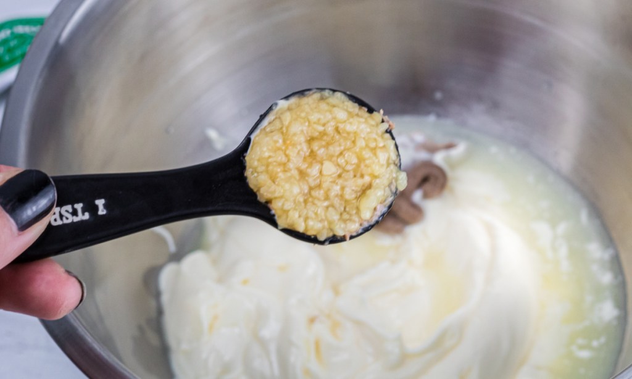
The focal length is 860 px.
the minced garlic width (real) ... 1.1 in.
the minced garlic near (x=324, y=165) distance from the black measuring spoon near (x=160, y=199) ... 1.3 in.
